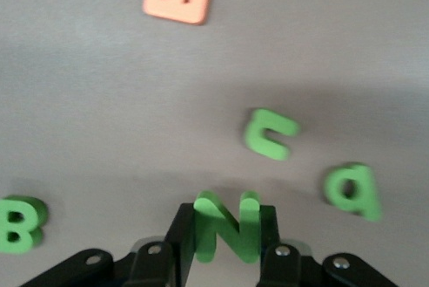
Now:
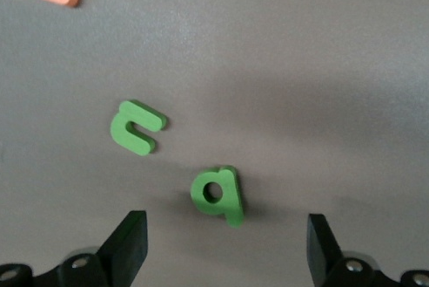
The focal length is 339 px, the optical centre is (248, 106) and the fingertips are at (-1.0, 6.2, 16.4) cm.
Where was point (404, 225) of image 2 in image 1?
out of view
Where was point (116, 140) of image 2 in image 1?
[253, 148]
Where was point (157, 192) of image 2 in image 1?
[297, 195]
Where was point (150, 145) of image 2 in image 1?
[287, 149]
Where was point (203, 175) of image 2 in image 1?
[342, 174]
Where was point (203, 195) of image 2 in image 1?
[340, 193]
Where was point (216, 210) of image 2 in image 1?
[355, 206]
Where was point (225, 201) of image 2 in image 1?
[366, 196]
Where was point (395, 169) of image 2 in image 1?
out of view
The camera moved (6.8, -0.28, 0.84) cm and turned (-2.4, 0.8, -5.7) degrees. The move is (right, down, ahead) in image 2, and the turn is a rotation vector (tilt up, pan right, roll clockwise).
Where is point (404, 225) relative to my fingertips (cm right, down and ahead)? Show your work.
In image 1: out of view, so can't triangulate
Depth by eye ≈ 18.6 cm
Right of the camera ≈ 8.7 cm
Down from the camera ≈ 6.6 cm
From the fingertips = (right, down, depth) - fingertips = (8.7, 6.6, 18.6) - (-1.0, 6.2, 16.4) = (9.7, 0.4, 2.2) cm
Between the fingers? no
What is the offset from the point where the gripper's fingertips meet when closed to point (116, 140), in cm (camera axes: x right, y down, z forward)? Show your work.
In image 1: (253, 148)
Lens distortion: small
With the camera's turn undone = (253, 148) rotated by (2.4, -0.8, 5.7) degrees = (245, 134)
Shift in x = 245 - 116 = 129 px
Pixels from centre = 245 - 248 = -3 px
Depth = (focal length * move right - pixels from centre * move ahead) / shift = (339 * 6.8 - (-3) * 0.84) / 129 = (2305.2 - (-2.52)) / 129 = 2307.72 / 129 = 17.9 cm
Right of the camera = (x - centre x) * depth / focal length = (116 - 248) * 17.9 / 339 = -7.0 cm
Down from the camera = (y - centre y) * depth / focal length = (140 - 106) * 17.9 / 339 = 1.8 cm
From the fingertips = (right, down, depth) - fingertips = (-7.0, 1.8, 17.9) - (-1.0, 6.2, 16.4) = (-6.0, -4.4, 1.5) cm
Between the fingers? no
